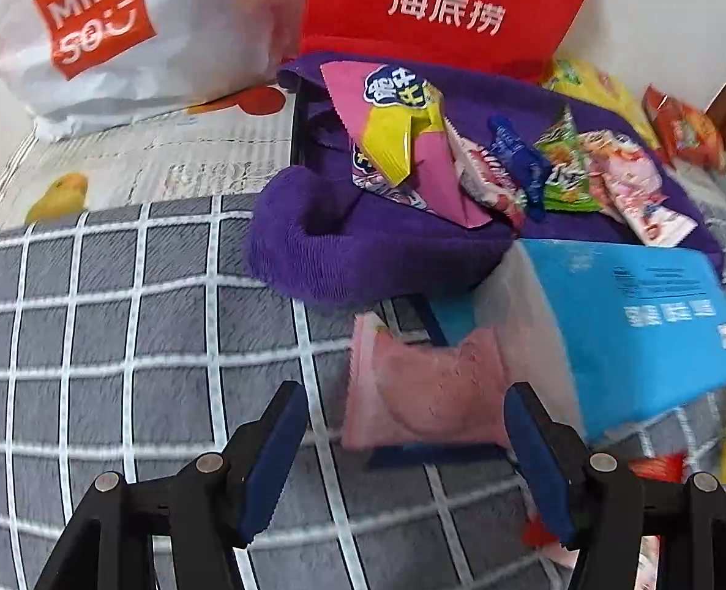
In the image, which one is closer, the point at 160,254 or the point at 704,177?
the point at 160,254

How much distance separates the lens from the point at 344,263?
15.3 cm

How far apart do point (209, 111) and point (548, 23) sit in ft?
0.956

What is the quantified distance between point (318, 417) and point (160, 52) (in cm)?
25.9

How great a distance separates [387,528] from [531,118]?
1.114 feet

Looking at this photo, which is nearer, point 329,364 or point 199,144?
point 329,364

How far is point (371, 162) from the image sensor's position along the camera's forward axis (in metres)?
0.181

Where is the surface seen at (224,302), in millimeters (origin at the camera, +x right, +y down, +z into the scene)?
(-65, 3, 169)

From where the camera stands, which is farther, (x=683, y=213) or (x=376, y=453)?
(x=683, y=213)

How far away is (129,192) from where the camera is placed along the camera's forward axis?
203 mm

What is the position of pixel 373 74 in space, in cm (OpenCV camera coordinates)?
(0.3, -12.0, 18.1)

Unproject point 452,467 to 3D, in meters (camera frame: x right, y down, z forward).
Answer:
(0.036, 0.073, 0.145)

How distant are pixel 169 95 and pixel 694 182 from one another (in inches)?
24.01

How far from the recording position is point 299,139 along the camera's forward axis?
0.198m

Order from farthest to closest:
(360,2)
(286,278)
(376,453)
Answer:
1. (360,2)
2. (286,278)
3. (376,453)

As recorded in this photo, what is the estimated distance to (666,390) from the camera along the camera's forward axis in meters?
0.113

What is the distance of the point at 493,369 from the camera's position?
150 millimetres

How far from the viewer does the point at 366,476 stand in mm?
140

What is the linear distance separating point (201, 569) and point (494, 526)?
0.130m

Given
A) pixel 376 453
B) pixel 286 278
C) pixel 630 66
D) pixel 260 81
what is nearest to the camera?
pixel 376 453

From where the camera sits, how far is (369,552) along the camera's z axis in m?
0.123

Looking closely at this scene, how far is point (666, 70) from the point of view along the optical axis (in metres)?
0.347

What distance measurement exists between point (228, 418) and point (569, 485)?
0.129 m
